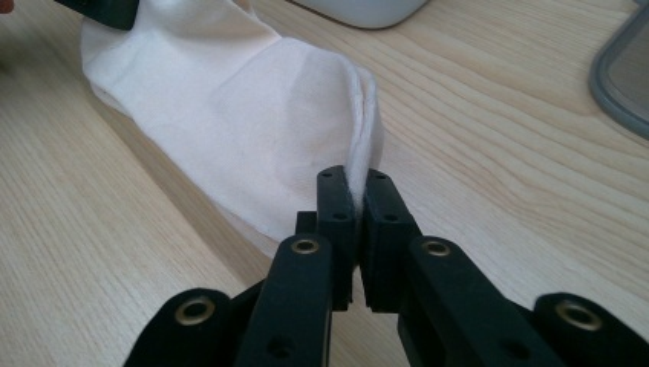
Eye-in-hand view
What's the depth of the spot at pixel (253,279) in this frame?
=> 12.3 centimeters
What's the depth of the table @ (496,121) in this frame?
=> 15.8 centimeters
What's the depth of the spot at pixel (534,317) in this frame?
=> 5.6 centimeters
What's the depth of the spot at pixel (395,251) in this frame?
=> 7.3 centimeters
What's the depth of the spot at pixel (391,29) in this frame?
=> 20.0 centimeters
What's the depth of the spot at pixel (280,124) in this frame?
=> 13.9 centimeters
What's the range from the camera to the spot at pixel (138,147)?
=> 16.0 centimeters
